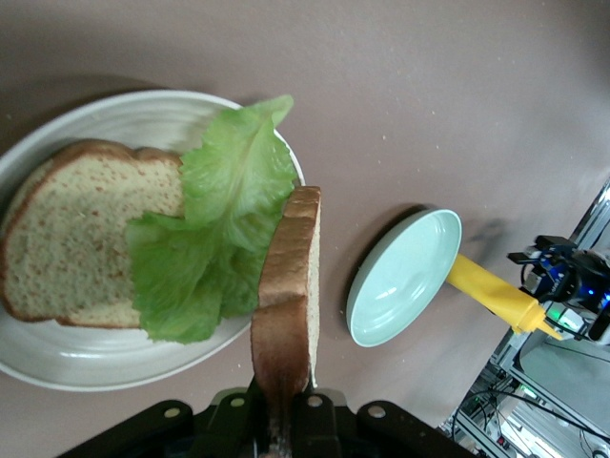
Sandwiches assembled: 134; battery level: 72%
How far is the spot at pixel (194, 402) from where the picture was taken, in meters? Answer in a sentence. It's roughly 0.354 m from the lens.
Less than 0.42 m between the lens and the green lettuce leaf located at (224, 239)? Yes
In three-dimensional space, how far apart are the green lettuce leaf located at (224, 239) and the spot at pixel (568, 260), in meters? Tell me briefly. roughly 0.565 m
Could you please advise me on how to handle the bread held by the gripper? Hold it gently by its crust with light pressure, so the soft bread isn't squashed or torn.
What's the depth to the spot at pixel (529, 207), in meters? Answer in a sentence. I'd say 0.745 m.
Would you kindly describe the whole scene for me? A white plate holding a slice of bread and some leafy greens sits on a plain tabletop, with another slice of bread held upright by a dark gripper. A small pale green dish and a yellow item with a pointed tip are to the right. Some robotic equipment and cables can be seen in the background.
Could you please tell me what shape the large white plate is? The large white plate is round.
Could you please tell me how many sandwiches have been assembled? 134 sandwiches
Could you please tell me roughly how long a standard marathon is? About 42.2 kilometres
